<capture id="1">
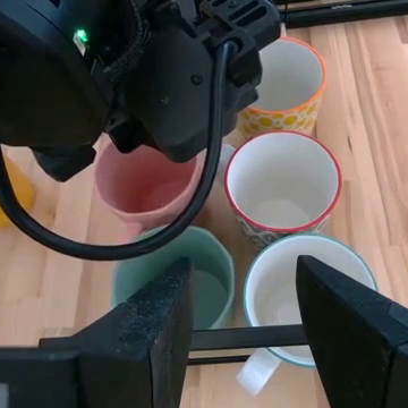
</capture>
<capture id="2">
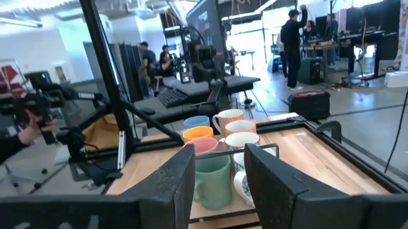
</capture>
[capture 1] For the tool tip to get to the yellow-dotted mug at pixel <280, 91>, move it 2.1 inches right, 1.4 inches up and 10.8 inches forward.
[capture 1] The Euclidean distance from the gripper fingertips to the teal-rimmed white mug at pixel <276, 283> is 5.7 inches.
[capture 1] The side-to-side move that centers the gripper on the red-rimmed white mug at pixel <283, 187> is 2.1 inches right.
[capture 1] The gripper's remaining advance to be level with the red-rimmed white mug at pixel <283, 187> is 9.3 inches.
